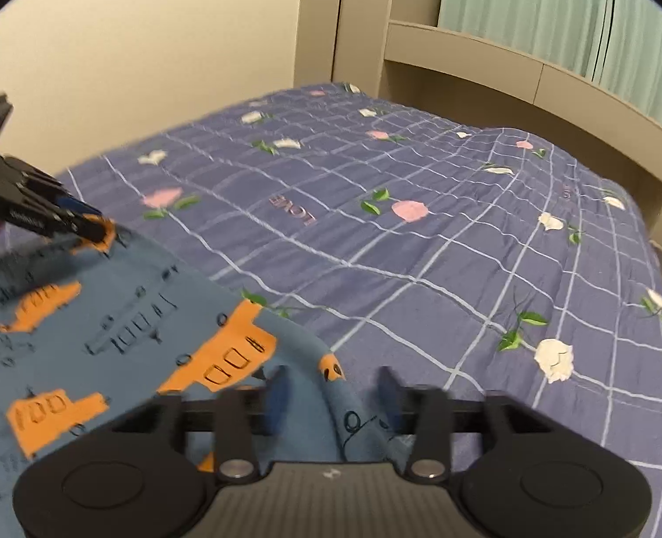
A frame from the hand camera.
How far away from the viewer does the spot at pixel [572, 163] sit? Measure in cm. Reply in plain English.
Its depth is about 60.1 cm.
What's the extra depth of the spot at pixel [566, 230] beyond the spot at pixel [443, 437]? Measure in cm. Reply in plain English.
The spot at pixel [566, 230] is farther by 30.6 cm.
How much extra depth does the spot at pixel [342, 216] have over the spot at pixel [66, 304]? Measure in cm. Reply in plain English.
About 13.2 cm further away.
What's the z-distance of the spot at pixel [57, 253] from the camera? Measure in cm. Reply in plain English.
Maybe 24.6 cm.
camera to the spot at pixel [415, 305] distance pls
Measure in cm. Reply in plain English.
It's roughly 23.4 cm from the lens.
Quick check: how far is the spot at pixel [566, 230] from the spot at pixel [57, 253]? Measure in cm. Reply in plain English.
It's about 62.0 cm.
